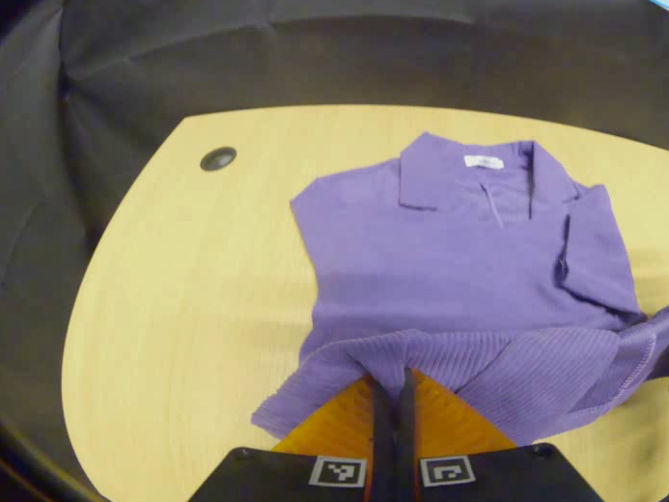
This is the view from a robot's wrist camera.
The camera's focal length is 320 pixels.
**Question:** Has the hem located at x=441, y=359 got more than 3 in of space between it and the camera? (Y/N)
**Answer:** Y

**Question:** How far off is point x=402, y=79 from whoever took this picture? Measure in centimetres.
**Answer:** 44

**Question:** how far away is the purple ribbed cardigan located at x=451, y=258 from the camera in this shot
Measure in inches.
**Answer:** 11

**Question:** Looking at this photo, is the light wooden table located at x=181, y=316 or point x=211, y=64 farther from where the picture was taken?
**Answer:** point x=211, y=64

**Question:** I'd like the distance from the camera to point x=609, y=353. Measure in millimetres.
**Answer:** 114

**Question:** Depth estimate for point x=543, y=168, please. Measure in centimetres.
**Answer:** 34

